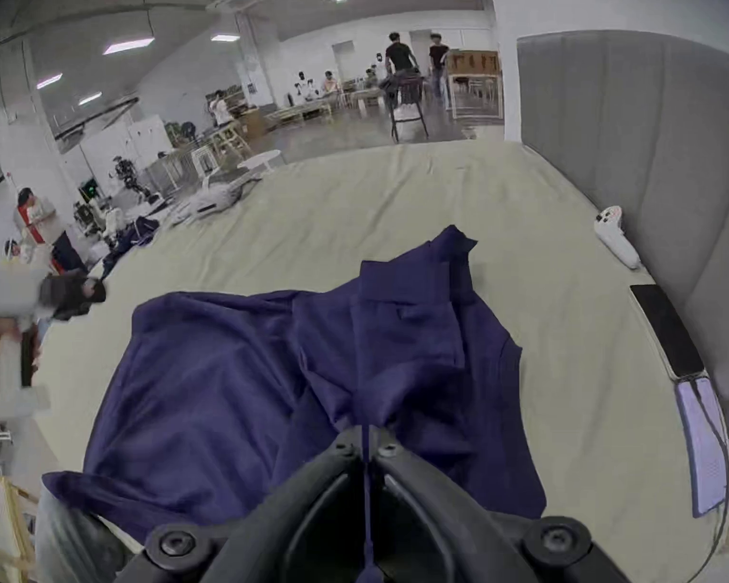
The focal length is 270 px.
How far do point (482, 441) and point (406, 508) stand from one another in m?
0.166

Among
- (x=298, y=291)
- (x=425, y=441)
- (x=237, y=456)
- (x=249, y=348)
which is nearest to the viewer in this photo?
(x=425, y=441)

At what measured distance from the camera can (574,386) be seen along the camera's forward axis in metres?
0.203

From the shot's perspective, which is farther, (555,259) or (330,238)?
(330,238)

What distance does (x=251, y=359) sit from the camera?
29.4 centimetres

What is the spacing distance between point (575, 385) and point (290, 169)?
983mm

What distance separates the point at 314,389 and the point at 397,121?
3050 millimetres

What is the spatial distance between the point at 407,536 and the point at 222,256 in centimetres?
57.9

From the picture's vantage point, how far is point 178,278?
0.507 metres

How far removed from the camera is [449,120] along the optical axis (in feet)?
10.710

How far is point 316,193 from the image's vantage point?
645 millimetres

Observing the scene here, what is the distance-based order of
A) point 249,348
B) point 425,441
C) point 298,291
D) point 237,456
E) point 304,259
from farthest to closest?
1. point 304,259
2. point 298,291
3. point 249,348
4. point 237,456
5. point 425,441

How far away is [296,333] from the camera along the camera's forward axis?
29.6cm

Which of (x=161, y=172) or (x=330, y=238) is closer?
(x=330, y=238)

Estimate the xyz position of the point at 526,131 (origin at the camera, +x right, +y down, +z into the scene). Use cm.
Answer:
(52.7, -53.6, 69.6)

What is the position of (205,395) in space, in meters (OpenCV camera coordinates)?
(-0.194, 0.123, 0.276)

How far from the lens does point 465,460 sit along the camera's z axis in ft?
0.571

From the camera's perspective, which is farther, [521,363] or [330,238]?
[330,238]

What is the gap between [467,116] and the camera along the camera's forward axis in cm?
341.0

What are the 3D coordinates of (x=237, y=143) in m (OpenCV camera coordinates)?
(-2.397, -2.845, 4.328)

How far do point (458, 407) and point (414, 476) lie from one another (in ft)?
0.517

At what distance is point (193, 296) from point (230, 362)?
0.161m

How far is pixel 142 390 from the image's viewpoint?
0.958 ft
